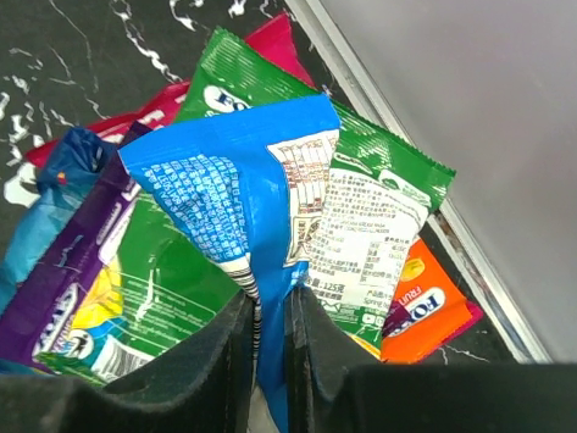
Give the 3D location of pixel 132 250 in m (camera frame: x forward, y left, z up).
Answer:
(0.192, 0.062, -0.014)

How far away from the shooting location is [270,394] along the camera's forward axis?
5.57 inches

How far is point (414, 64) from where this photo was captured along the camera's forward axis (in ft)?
1.171

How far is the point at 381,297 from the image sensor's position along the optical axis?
0.193 metres

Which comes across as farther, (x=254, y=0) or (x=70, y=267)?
(x=254, y=0)

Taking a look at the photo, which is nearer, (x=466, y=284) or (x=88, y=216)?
(x=88, y=216)

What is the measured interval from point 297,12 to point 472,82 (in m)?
0.157

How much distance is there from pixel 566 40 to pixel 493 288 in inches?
7.53

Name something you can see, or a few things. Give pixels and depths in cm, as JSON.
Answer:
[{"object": "snacks", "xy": [377, 207], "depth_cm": 21.8}, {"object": "blue packet", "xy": [237, 183], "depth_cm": 12.3}]

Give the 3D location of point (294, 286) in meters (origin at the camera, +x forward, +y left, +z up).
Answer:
(0.139, -0.002, -0.020)

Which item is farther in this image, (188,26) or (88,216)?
(188,26)

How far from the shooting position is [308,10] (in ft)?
1.309

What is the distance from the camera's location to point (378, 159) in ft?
0.772

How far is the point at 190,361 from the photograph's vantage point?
0.084 metres

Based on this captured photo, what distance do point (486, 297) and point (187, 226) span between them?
304 mm

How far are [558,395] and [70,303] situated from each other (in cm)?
22.8

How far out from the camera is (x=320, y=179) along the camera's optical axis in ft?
0.443

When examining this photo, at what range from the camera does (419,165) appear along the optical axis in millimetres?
241
